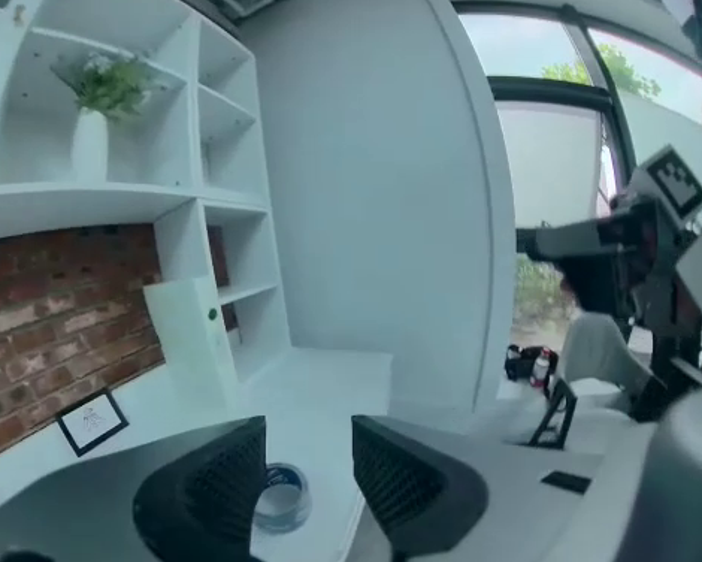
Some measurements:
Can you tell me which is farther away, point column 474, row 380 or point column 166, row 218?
It would be point column 474, row 380.
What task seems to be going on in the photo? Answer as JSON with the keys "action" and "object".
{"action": "reaching to pick up", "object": "roll of tape"}
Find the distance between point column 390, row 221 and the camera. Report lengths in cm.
It's roughly 95.0 centimeters from the lens.
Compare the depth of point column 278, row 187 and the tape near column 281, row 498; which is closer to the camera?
The tape near column 281, row 498, it seems.
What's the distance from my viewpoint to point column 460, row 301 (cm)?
Roughly 93.1 centimeters from the viewpoint.
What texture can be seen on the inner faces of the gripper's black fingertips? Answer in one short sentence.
They are covered in a ridged, grid-like texture.
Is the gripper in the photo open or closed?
Open
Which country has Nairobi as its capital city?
Kenya
